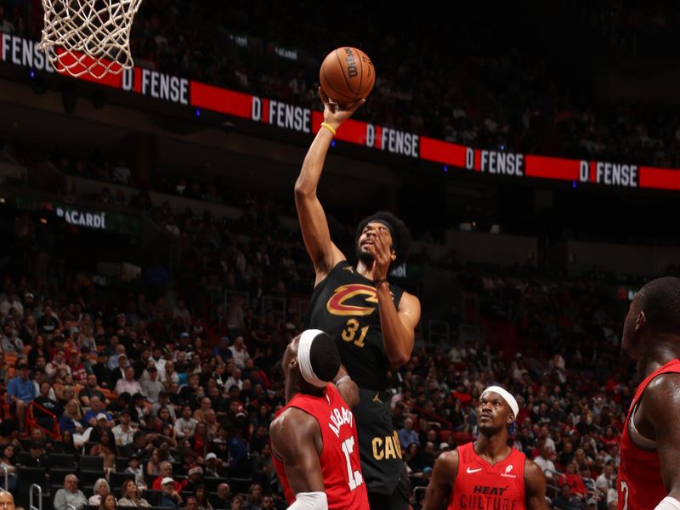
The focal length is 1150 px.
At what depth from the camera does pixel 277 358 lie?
18.2 meters

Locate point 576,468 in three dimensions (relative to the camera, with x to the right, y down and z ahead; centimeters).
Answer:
(341, 308, 1658)

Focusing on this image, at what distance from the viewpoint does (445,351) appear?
22578 mm

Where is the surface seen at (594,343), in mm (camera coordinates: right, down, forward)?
(5521, 1926, 24953)

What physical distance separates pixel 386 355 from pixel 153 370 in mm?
9812

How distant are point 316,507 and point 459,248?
957 inches

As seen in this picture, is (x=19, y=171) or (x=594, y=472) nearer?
(x=594, y=472)

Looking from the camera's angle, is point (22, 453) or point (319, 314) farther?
point (22, 453)

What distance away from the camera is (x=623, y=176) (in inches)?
1069

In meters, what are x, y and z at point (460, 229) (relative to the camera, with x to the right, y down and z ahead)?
(2.97, -0.62, 28.44)

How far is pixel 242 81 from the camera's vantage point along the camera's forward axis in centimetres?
2192

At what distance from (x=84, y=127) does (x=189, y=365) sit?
31.8 ft

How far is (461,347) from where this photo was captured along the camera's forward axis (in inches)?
915

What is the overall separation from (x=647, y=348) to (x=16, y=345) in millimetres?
12290

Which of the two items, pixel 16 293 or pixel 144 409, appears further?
pixel 16 293

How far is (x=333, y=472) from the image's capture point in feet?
14.2

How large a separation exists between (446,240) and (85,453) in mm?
16932

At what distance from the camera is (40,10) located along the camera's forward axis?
18.9m

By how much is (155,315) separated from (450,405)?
15.7 ft

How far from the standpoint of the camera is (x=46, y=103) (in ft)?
73.5

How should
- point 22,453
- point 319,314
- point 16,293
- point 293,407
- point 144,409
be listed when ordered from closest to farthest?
point 293,407 < point 319,314 < point 22,453 < point 144,409 < point 16,293

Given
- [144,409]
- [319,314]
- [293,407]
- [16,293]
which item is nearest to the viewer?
[293,407]

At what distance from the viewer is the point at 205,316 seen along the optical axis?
2003 cm
